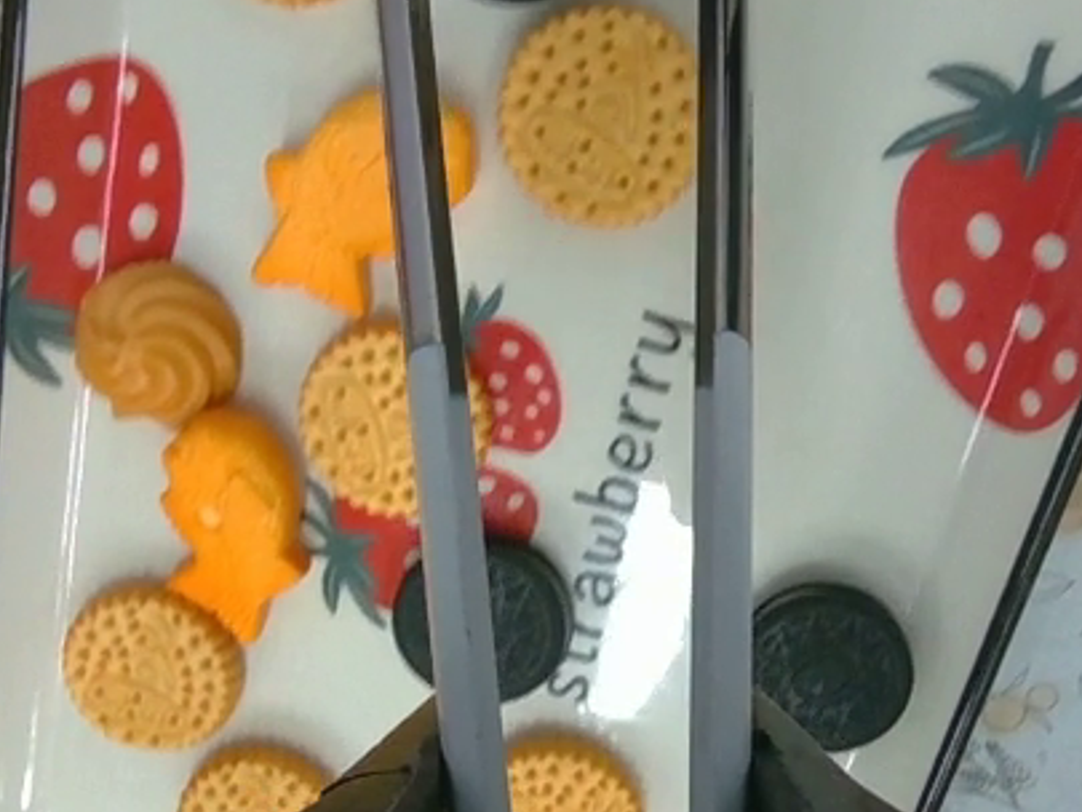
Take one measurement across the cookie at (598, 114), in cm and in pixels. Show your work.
Real span ≈ 4.8 cm
Opposite edges: (598, 4), (598, 228)
Span in the image = 228 - 4 = 224 px
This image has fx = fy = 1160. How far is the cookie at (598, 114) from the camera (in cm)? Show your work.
Distance = focal length * real span / span in the image = 1160 * 4.8 / 224 = 24.9 cm
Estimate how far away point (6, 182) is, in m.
0.27
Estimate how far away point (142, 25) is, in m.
0.27
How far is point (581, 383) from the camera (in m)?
0.29
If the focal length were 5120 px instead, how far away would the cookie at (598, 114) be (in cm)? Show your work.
Distance = focal length * real span / span in the image = 5120 * 4.8 / 224 = 109.7 cm
